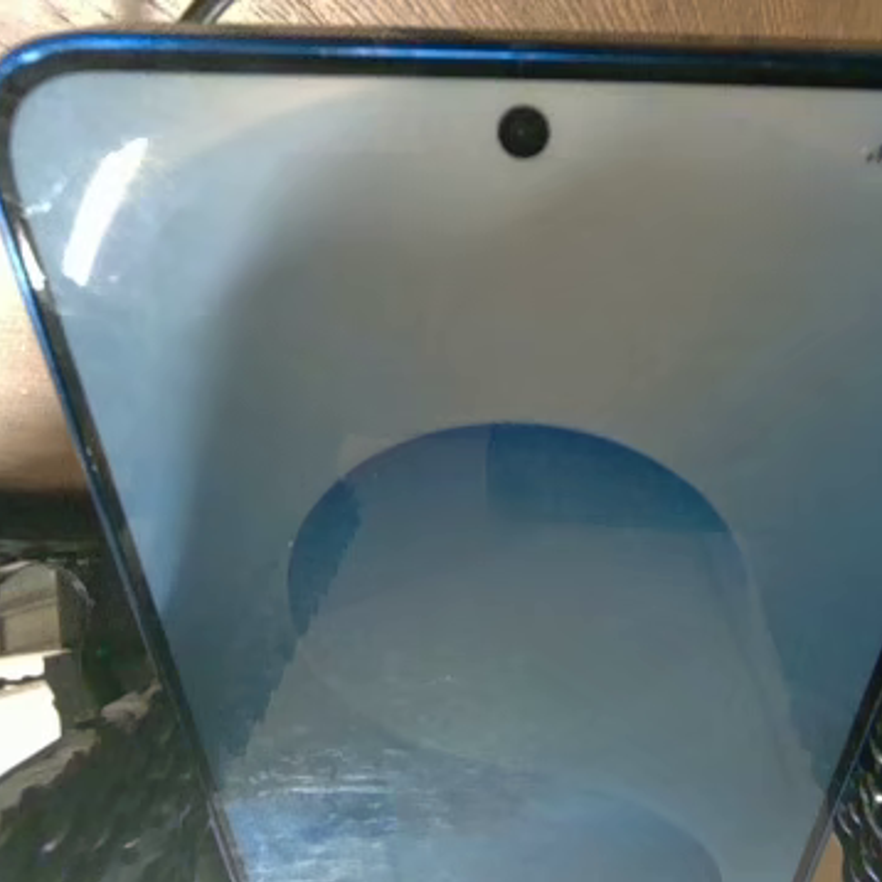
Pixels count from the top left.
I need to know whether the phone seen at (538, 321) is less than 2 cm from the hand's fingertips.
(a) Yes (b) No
b
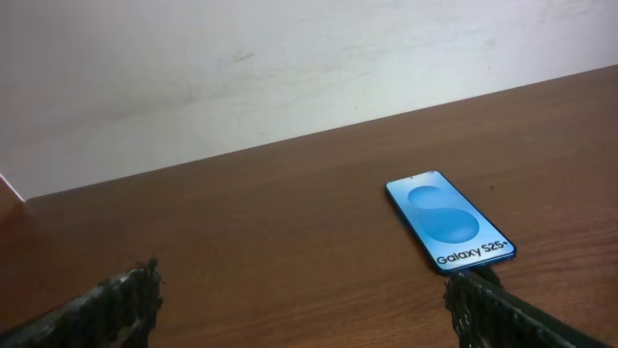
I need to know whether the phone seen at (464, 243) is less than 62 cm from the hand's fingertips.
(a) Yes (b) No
a
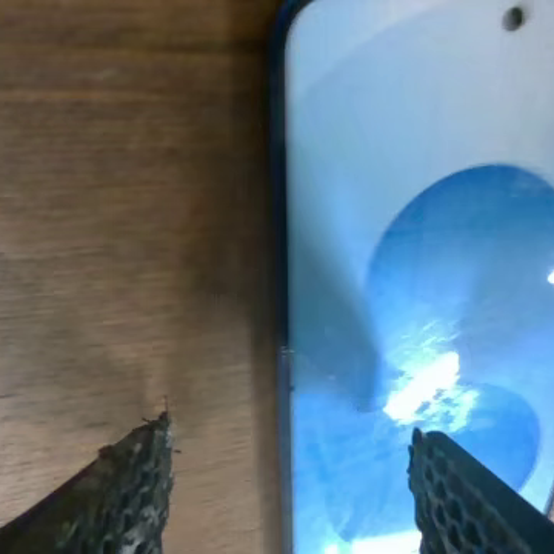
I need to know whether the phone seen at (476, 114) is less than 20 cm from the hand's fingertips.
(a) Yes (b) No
a
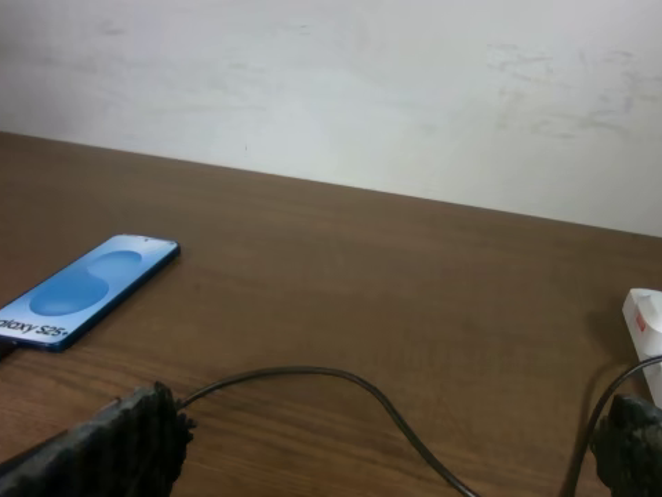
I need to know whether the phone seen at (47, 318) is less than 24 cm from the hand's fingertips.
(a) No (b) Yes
a
